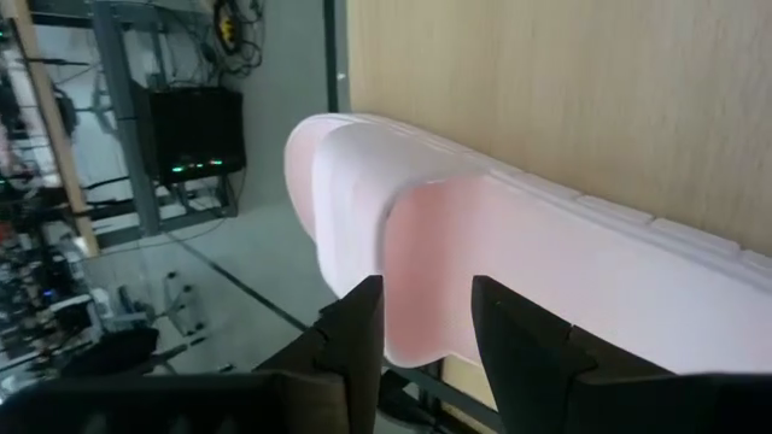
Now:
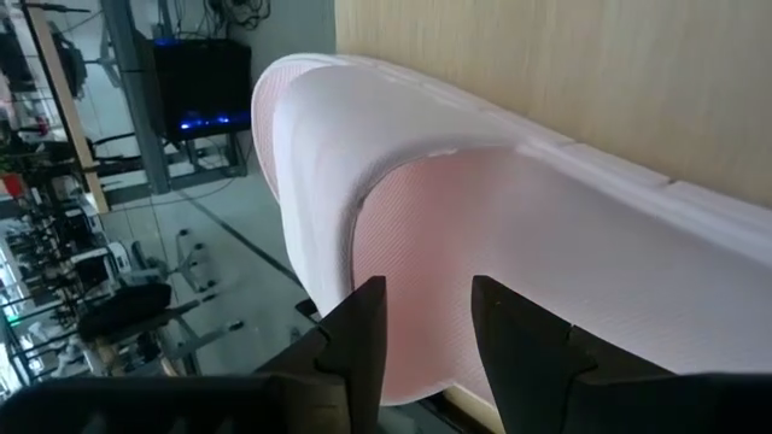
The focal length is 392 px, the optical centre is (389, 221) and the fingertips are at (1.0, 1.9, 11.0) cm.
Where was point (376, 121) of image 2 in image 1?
[390, 162]
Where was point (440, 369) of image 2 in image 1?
[439, 343]
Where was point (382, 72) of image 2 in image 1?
[392, 128]
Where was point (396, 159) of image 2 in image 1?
[407, 186]
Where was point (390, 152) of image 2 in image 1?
[402, 183]
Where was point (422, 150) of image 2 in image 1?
[423, 179]
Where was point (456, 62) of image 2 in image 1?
[441, 119]
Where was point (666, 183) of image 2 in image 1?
[577, 196]
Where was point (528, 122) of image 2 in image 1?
[492, 159]
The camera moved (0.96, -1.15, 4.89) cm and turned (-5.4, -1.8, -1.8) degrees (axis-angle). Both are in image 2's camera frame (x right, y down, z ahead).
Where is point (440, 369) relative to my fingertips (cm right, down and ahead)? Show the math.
Match in image 1: (439, 343)
Lens distortion: small
Corrected for the turn = (439, 343) rotated by (5.4, 1.8, 1.8) degrees = (447, 306)
Disparity in y = 306 - 369 = -63 px
Pixels from centre = 306 - 221 = 85 px
Depth = (focal length * move down - pixels from centre * move ahead) / disparity = (392 * (-1.15) - 85 * 4.89) / (-63) = (-450.8 - 415.65) / (-63) = -866.45 / (-63) = 13.8 cm
Right of the camera = (x - centre x) * depth / focal length = (440 - 389) * 13.8 / 392 = 1.8 cm
Down from the camera = (y - centre y) * depth / focal length = (369 - 221) * 13.8 / 392 = 5.2 cm
From the fingertips = (right, down, depth) - fingertips = (1.8, 5.2, 13.8) - (1.0, 1.9, 11.0) = (0.8, 3.3, 2.8) cm
Between the fingers? no
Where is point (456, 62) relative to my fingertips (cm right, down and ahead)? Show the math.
Match in image 1: (441, 119)
Lens distortion: small
Corrected for the turn = (441, 119) rotated by (5.4, 1.8, 1.8) degrees = (459, 80)
Disparity in y = 80 - 62 = 18 px
Pixels from centre = 80 - 221 = -141 px
Depth = (focal length * move down - pixels from centre * move ahead) / disparity = (392 * (-1.15) - (-141) * 4.89) / 18 = (-450.8 - (-689.49)) / 18 = 238.69 / 18 = 13.3 cm
Right of the camera = (x - centre x) * depth / focal length = (456 - 389) * 13.3 / 392 = 2.3 cm
Down from the camera = (y - centre y) * depth / focal length = (62 - 221) * 13.3 / 392 = -5.4 cm
From the fingertips = (right, down, depth) - fingertips = (2.3, -5.4, 13.3) - (1.0, 1.9, 11.0) = (1.3, -7.3, 2.3) cm
Between the fingers? no
